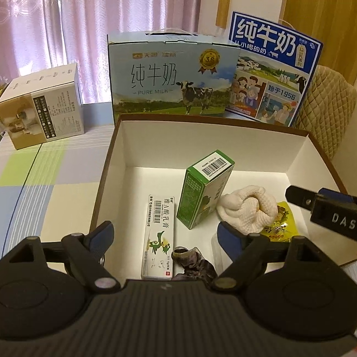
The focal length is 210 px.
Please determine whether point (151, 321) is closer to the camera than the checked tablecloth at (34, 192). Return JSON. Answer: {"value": true}
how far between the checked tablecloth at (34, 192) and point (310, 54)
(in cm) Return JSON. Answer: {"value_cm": 65.7}
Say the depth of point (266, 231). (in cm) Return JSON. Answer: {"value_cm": 30.5}
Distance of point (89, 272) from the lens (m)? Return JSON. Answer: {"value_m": 0.064}
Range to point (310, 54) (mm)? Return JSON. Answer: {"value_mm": 340}
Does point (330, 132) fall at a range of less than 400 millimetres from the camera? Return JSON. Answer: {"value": false}
